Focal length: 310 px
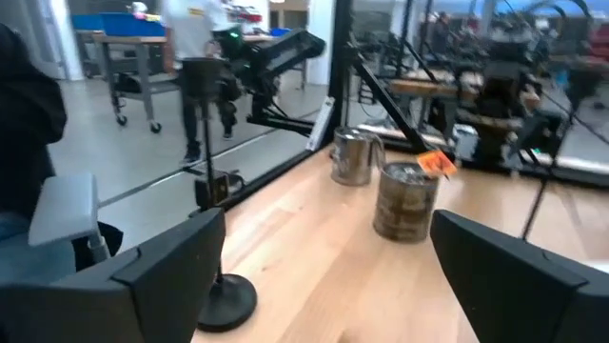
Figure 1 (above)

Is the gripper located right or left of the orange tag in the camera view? left
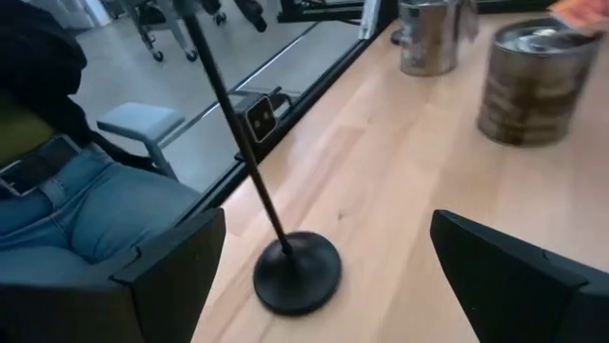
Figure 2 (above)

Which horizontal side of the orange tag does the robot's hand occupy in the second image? left
